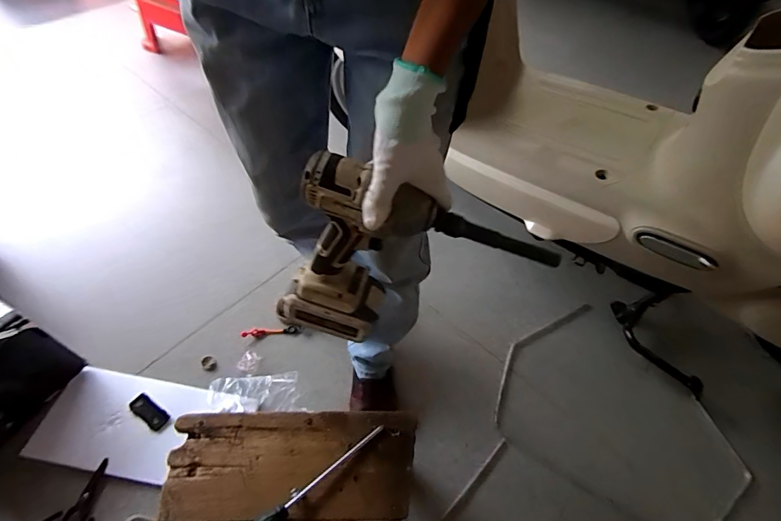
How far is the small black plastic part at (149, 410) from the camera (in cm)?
82.1
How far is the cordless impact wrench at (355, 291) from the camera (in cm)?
45.6
